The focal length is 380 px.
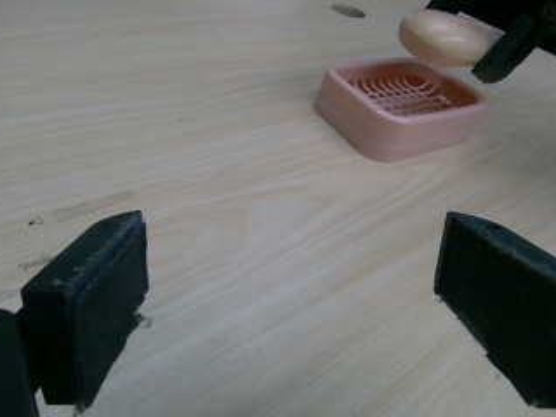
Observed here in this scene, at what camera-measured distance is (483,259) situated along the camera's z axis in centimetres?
8.6

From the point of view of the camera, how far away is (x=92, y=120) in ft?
0.784

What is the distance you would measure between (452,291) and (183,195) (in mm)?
153

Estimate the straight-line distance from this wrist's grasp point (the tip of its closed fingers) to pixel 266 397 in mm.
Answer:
74

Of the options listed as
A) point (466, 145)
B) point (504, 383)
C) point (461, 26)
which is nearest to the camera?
point (504, 383)

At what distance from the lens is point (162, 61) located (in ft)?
1.021

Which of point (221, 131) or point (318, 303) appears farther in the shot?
point (221, 131)

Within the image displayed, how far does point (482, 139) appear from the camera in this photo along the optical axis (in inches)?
13.07

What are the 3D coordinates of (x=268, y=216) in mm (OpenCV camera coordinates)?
(-6, 4, 214)

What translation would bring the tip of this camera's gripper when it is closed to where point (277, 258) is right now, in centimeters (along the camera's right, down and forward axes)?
(-0.4, 1.8, 8.1)

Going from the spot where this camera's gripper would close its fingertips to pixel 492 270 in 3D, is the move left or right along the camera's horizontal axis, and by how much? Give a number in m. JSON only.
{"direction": "right", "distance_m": 0.043}

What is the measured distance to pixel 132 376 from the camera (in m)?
0.141

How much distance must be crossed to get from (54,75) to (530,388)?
31.4 centimetres

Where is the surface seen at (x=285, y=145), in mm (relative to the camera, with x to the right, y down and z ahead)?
(5, -45, 266)

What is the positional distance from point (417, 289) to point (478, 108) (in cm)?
17.3

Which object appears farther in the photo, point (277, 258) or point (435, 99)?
point (435, 99)

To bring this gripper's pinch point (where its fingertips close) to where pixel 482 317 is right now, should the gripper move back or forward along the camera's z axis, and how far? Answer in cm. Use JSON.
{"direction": "back", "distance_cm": 2.6}

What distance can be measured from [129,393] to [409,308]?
5.26 inches

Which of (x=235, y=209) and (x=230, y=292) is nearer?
(x=230, y=292)

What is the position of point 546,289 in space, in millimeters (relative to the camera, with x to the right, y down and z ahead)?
(50, 15, 72)

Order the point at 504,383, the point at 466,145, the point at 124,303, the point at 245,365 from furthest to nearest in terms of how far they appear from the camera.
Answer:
1. the point at 466,145
2. the point at 504,383
3. the point at 245,365
4. the point at 124,303

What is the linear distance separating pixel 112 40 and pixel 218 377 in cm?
29.8

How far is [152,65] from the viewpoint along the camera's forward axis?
305mm

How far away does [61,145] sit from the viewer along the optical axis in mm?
218

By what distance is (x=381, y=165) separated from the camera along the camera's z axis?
27.3cm

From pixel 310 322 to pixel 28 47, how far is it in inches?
11.65

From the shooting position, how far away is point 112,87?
0.270 meters
